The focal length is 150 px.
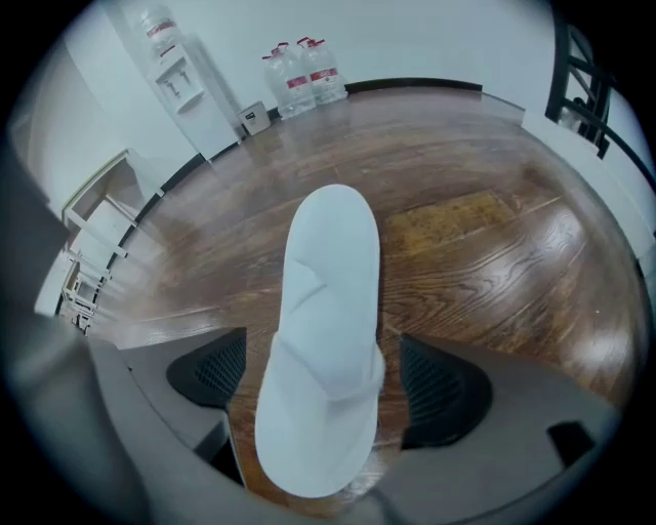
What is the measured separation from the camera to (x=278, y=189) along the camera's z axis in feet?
1.027

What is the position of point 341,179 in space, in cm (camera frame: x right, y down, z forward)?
(2.7, -14.6, 26.5)

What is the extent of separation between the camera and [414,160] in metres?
0.245

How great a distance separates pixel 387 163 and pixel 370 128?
242 mm

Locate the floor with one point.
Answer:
[492, 257]

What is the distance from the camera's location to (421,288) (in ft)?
0.468

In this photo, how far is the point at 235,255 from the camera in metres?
0.245

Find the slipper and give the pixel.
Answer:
[328,268]

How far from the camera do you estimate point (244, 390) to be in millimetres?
136

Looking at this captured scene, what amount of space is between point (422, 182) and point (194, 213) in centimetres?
65.6

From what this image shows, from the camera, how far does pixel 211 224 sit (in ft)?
1.109

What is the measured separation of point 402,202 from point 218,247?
33.7 centimetres

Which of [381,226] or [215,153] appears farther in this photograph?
[215,153]

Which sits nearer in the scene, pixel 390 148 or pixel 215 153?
pixel 390 148

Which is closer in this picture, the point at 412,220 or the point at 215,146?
the point at 412,220

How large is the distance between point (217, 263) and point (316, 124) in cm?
65.9

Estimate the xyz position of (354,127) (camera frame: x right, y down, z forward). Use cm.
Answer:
(8.8, -42.7, 40.8)

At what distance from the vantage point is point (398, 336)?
0.129m

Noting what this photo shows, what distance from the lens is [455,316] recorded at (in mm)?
119
